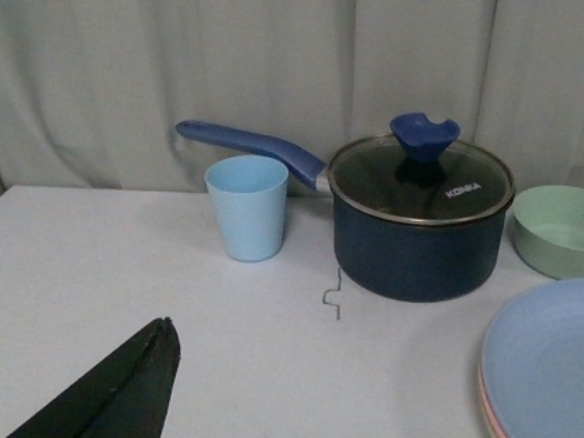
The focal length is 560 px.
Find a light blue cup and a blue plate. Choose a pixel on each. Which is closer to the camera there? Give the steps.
Light blue cup: pixel (246, 235), depth ≈ 52.6 cm
Blue plate: pixel (559, 348), depth ≈ 44.0 cm
Depths: 44.0 < 52.6
Closer: blue plate
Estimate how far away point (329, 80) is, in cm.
55.6
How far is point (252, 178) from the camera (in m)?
0.558
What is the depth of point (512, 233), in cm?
59.4
